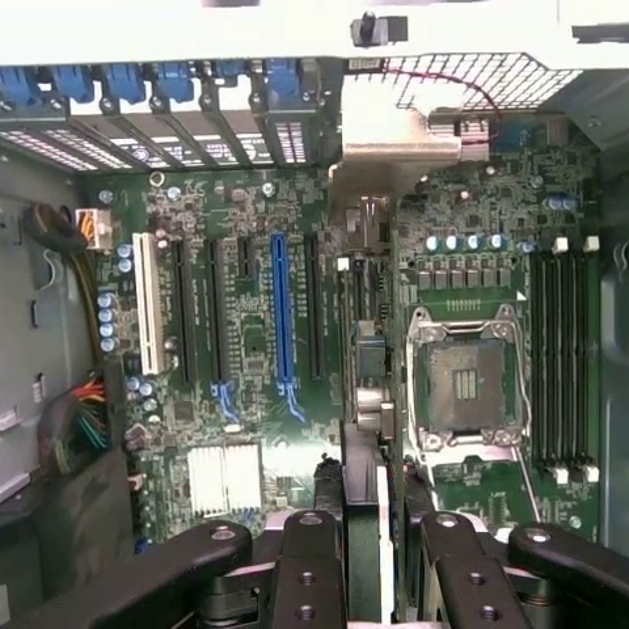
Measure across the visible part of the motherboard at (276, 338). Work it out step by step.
Real size ≈ 31.7 cm
Opposite edges: (102, 340), (598, 335)
Size in pixels = √((598 - 102)² + (340 - 335)²) = 496 px
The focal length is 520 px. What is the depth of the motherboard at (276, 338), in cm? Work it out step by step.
Depth = focal length · real size / size in pixels = 520 · 31.7 / 496 = 33.2 cm
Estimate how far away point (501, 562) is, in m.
0.098
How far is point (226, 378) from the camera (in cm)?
32.8
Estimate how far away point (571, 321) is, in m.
0.336
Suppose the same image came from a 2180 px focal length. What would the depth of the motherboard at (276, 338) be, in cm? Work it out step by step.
Depth = focal length · real size / size in pixels = 2180 · 31.7 / 496 = 139.3 cm
